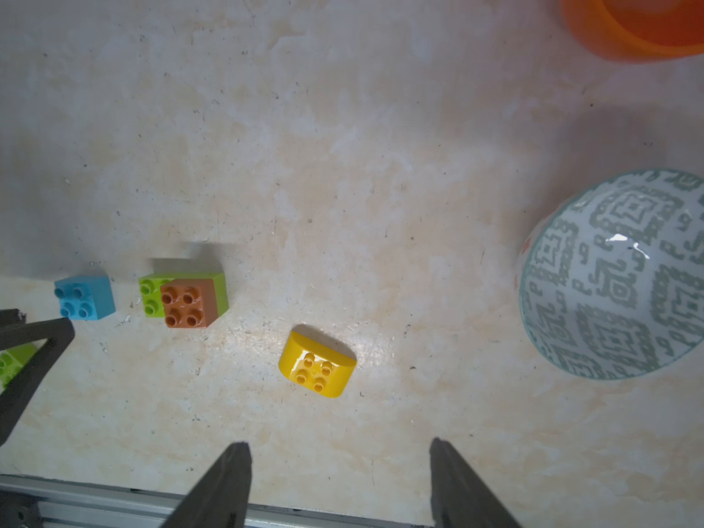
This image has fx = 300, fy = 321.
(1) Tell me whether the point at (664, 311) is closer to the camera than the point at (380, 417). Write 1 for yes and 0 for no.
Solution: 1
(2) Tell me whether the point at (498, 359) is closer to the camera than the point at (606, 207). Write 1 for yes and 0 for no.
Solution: 0
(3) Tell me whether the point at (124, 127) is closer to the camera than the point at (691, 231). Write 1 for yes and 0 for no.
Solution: 0
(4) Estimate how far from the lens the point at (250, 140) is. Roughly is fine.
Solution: About 9 inches
